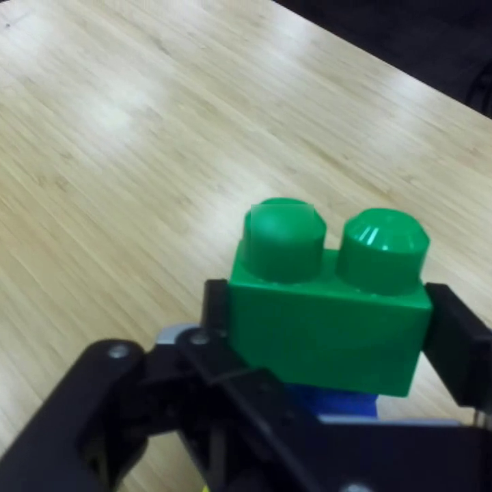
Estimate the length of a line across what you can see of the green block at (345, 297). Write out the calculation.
Physical size ≈ 6.0 cm
Endpoints: (228, 284), (431, 307)
Size in pixels = √((431 − 228)² + (307 − 284)²) = 204 px
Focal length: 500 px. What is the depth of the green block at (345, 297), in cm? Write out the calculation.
Depth = focal length × physical size / size in pixels = 500 × 6.0 / 204 = 14.7 cm
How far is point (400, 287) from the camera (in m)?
0.148
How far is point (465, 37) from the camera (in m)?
1.962
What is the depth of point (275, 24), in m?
0.443
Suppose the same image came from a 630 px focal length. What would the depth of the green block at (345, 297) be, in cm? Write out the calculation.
Depth = focal length × physical size / size in pixels = 630 × 6.0 / 204 = 18.5 cm
